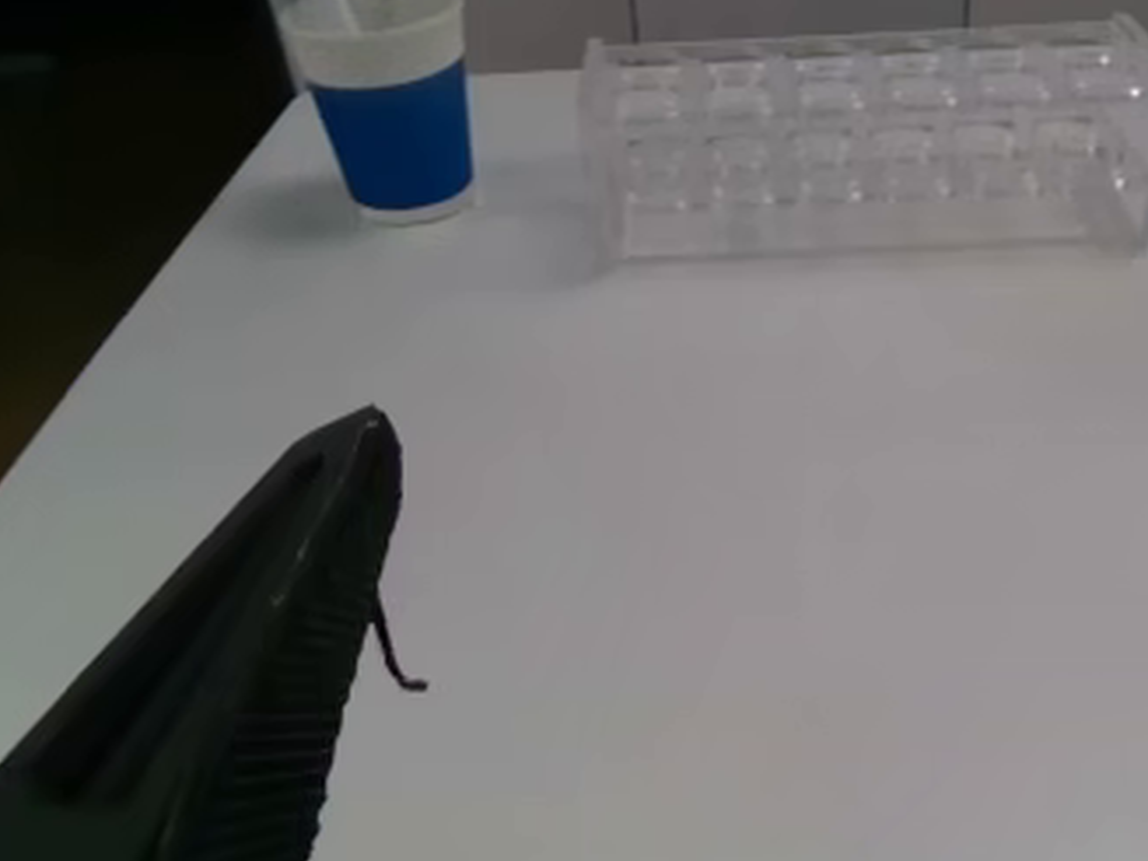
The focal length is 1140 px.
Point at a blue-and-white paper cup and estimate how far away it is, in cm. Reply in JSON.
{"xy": [376, 54], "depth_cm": 47.4}
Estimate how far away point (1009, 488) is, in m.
0.371
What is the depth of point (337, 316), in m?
0.473
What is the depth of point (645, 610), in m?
0.338
